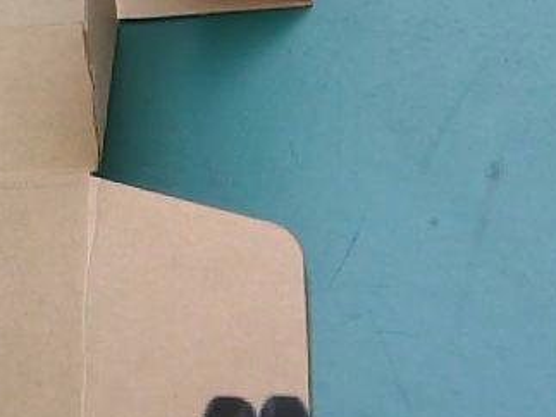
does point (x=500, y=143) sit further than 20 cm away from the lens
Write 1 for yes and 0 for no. 1
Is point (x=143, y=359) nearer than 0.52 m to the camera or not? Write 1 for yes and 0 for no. 1
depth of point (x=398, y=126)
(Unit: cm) Roughly 40.9 cm from the viewpoint.
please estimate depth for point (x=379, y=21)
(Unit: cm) It's 43.2 cm away.
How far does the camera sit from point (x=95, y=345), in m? About 0.380 m.
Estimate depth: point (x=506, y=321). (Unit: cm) I'd estimate 37.0 cm.
